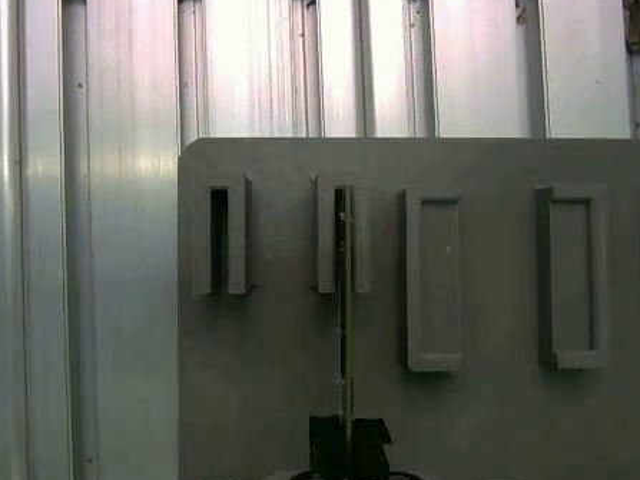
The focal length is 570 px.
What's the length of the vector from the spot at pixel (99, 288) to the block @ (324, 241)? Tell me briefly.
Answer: About 7.9cm apart.
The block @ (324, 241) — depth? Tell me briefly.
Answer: The camera is 17.4cm from the block @ (324, 241).
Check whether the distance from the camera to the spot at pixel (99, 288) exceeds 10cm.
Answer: yes
